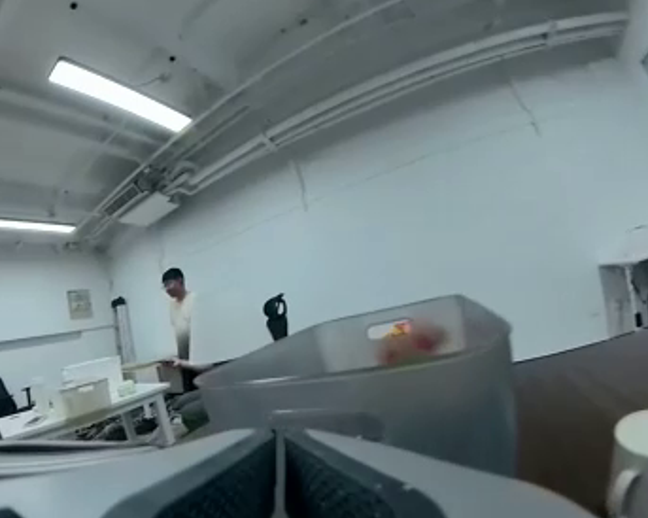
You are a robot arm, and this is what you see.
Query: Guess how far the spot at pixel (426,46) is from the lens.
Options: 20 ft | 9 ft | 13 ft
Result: 9 ft
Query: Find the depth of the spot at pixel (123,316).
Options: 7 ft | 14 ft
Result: 14 ft
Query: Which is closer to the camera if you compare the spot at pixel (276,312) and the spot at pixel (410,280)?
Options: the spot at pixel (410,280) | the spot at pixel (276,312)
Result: the spot at pixel (276,312)
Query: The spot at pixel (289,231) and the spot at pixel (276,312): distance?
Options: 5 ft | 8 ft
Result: 5 ft
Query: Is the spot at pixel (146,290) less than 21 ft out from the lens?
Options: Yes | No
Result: Yes
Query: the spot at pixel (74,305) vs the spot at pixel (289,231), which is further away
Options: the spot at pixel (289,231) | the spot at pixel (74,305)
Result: the spot at pixel (74,305)
